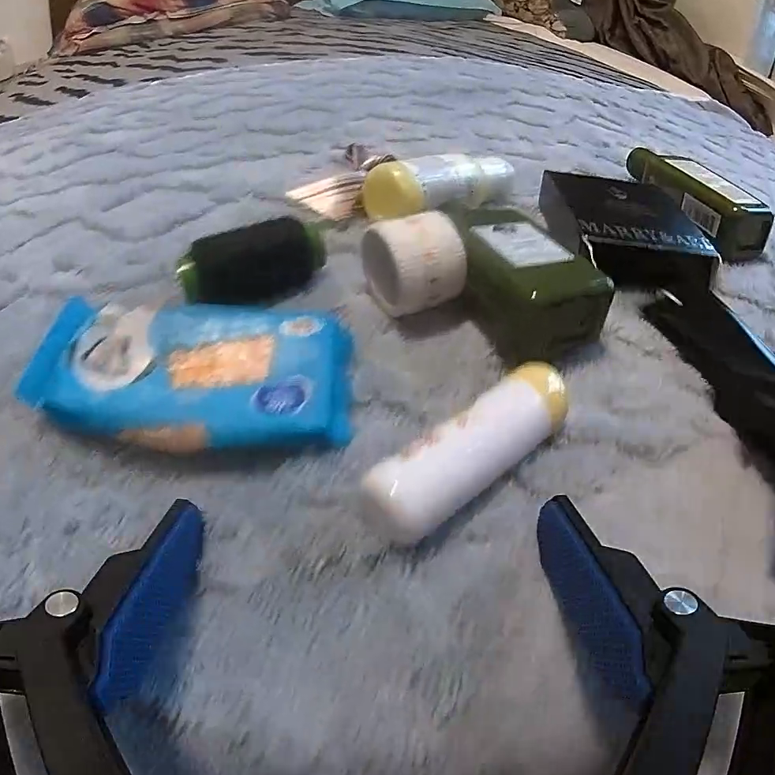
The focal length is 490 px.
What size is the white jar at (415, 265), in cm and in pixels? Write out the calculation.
Actual size ≈ 3.2 cm
Endpoints: (405, 218), (425, 310)
Size in the image = √((425 - 405)² + (310 - 218)²) = 94 px
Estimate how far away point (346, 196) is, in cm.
20.8
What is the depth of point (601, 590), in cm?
7.8
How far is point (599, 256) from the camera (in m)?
0.173
